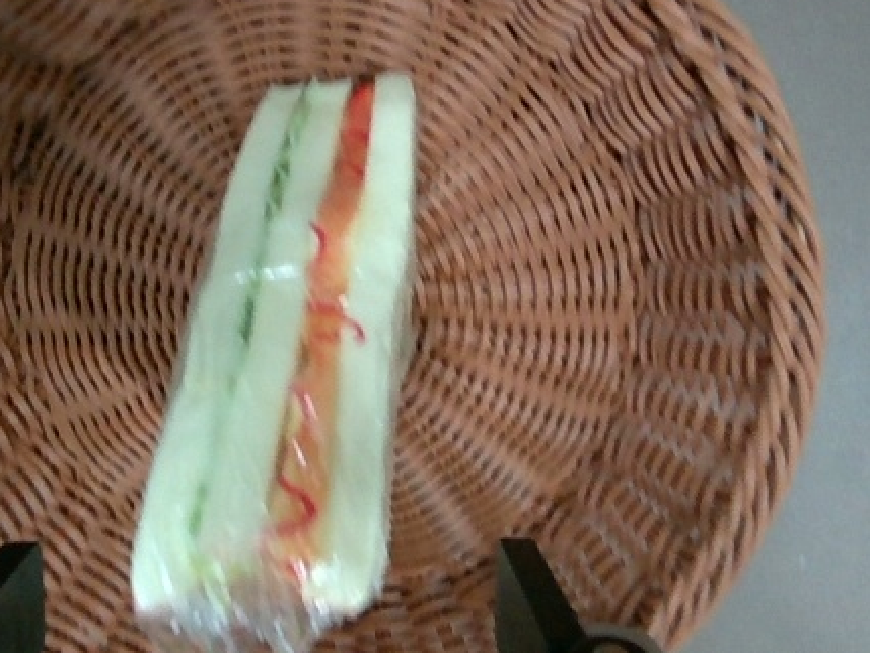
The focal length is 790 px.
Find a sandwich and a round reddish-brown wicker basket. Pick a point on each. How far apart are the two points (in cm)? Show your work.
Sandwich: at (288, 374), depth ≈ 17.9 cm
Round reddish-brown wicker basket: at (599, 88), depth ≈ 24.2 cm
Gap in the image plane ≈ 11.7 cm
Depth gap = 24.2 − 17.9 = 6.3 cm
Total distance = √(gap in the image plane² + depth gap²) = √(11.7² + 6.3²) = 13.3 cm
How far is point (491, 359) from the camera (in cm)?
25.9
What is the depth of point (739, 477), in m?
0.22
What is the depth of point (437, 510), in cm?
27.3
